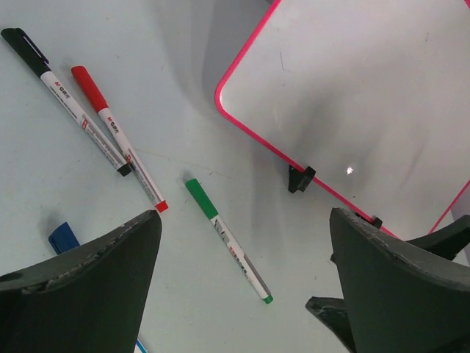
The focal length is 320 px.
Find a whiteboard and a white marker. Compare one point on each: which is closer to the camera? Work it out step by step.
Whiteboard: at (371, 86), depth ≈ 39.2 cm
White marker: at (81, 76), depth ≈ 26.4 cm
Compare the depths: 26.4 < 39.2
Closer to the camera: white marker
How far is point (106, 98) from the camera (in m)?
0.28
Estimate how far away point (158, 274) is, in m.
0.25
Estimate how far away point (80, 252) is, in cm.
9.3
